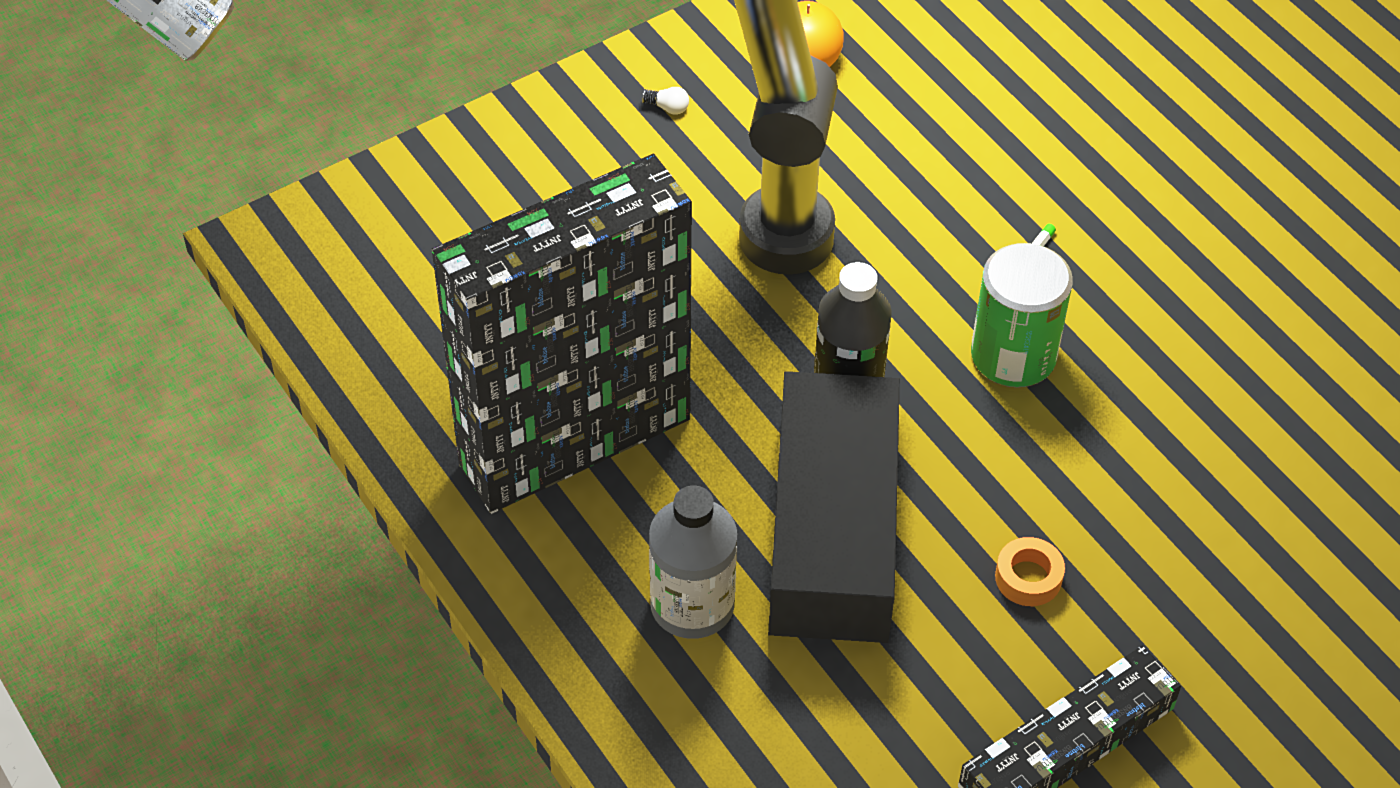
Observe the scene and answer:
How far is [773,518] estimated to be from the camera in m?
1.93

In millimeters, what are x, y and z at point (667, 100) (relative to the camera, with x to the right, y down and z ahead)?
(-30, -272, 2188)

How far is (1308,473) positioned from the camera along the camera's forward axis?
6.442 feet

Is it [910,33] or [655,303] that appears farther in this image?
[910,33]

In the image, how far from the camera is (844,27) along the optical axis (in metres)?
2.28

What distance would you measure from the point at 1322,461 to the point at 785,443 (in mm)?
458

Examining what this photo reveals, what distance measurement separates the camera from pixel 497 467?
188.8cm

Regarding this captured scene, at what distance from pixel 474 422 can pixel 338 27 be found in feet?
5.51

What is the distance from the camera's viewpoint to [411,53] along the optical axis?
11.052 ft

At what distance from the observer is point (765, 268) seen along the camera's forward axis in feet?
6.84

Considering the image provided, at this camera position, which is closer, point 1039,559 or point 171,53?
point 1039,559

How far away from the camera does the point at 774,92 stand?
6.337 feet

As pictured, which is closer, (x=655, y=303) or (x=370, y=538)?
(x=655, y=303)

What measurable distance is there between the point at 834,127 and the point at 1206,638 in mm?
617

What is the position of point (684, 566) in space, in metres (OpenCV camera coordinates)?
(-0.012, 0.130, 1.783)

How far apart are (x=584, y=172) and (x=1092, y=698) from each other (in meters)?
0.70

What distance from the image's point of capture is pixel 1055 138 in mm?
2191
